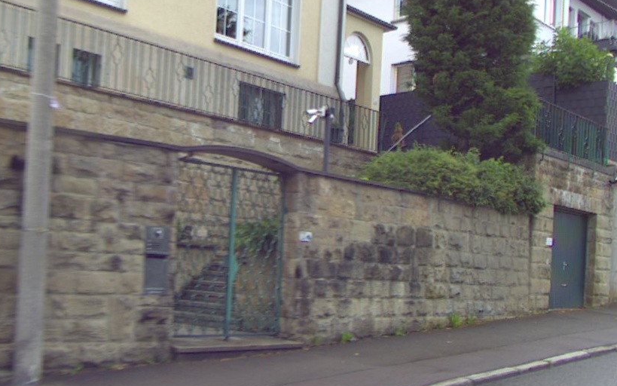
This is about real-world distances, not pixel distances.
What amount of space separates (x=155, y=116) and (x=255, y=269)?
11.6 feet

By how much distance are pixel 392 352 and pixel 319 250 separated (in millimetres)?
1729

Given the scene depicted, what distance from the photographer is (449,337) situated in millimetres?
11427

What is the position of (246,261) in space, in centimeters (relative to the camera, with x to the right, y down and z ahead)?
(-91, 97, 1082)

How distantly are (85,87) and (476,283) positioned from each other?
7943 millimetres

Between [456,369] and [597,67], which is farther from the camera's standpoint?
[597,67]

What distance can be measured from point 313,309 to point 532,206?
7188 millimetres

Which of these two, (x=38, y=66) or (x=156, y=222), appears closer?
(x=38, y=66)

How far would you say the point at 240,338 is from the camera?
984 cm

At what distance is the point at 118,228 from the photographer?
27.0 ft

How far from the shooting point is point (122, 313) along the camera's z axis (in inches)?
321

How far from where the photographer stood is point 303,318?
10.4 metres

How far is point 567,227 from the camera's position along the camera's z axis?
18.3 m

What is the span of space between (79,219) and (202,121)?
19.7ft

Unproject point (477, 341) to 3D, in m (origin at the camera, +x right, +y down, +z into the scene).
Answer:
(2.37, 2.07, 11.29)

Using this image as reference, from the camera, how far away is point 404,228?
41.4ft

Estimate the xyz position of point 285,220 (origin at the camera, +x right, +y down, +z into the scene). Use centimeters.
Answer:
(-35, 37, 1056)

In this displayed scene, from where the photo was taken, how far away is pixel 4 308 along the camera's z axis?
722cm

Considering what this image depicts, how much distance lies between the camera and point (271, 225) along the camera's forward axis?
10894mm

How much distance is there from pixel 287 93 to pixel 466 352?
29.3 ft

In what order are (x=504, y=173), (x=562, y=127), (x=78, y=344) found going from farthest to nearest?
1. (x=562, y=127)
2. (x=504, y=173)
3. (x=78, y=344)

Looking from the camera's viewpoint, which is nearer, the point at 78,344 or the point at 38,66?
the point at 38,66

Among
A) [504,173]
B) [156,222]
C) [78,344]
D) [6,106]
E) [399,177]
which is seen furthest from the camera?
[504,173]
